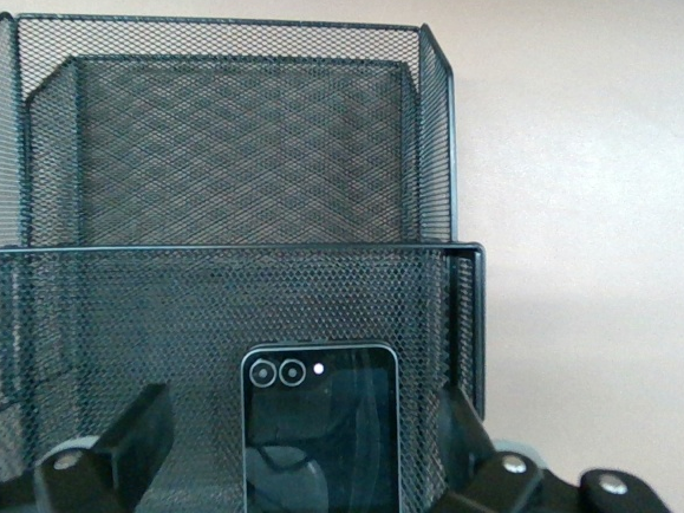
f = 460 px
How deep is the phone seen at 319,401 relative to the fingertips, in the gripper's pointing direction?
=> 4.5 centimetres
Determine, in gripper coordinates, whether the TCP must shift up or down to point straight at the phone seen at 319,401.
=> down
